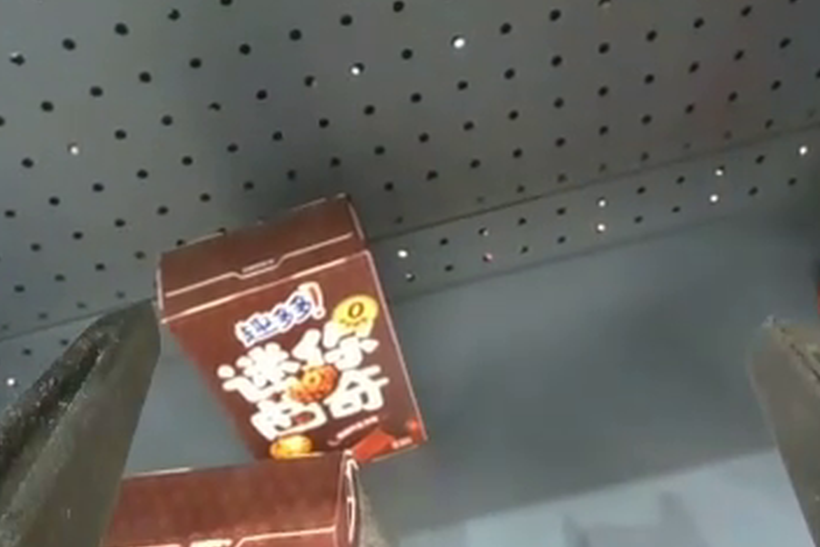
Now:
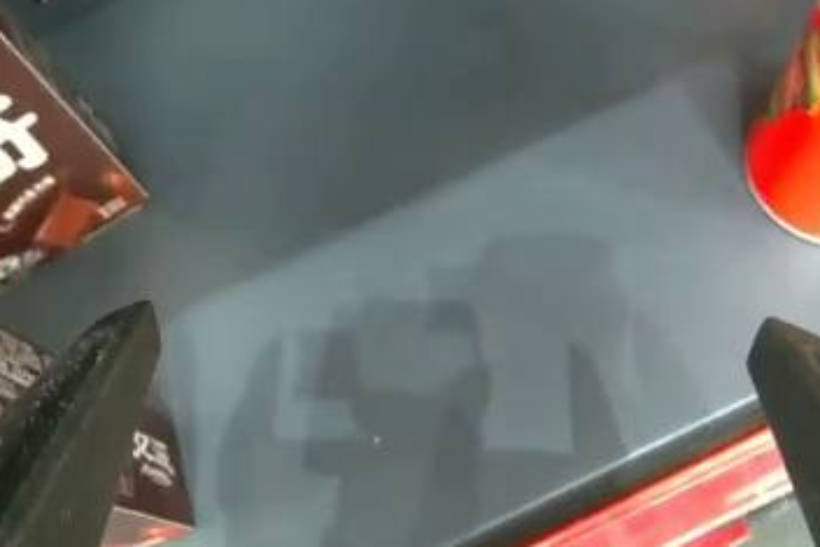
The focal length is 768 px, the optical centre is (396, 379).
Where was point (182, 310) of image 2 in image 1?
[438, 526]
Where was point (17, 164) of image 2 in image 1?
[362, 406]
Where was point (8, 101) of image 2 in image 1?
[378, 369]
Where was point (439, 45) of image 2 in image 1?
[654, 377]
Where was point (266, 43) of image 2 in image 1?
[527, 350]
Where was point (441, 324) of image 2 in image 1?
out of view
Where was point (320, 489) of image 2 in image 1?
out of view
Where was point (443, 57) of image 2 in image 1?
[657, 386]
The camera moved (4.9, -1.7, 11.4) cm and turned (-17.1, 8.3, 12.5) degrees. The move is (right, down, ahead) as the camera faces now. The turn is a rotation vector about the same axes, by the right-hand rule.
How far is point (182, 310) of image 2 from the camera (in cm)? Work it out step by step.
In image 1: (438, 526)
Lens distortion: small
With the camera's turn undone = (438, 526) rotated by (17.1, -8.3, -12.5) degrees = (332, 296)
Shift in x = 332 − 182 = 150 px
Pixels from centre = 332 − 396 = -64 px
Depth = (focal length × move right − pixels from centre × move ahead) / shift = (768 × 4.9 − (-64) × 11.4) / 150 = (3763.2 − (-729.6)) / 150 = 4492.8 / 150 = 30.0 cm
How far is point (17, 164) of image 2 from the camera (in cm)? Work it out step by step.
In image 1: (362, 406)
Lens distortion: small
With the camera's turn undone = (362, 406) rotated by (17.1, -8.3, -12.5) degrees = (227, 192)
Shift in x = 227 − 17 = 210 px
Pixels from centre = 227 − 396 = -169 px
Depth = (focal length × move right − pixels from centre × move ahead) / shift = (768 × 4.9 − (-169) × 11.4) / 210 = (3763.2 − (-1926.6)) / 210 = 5689.8 / 210 = 27.1 cm
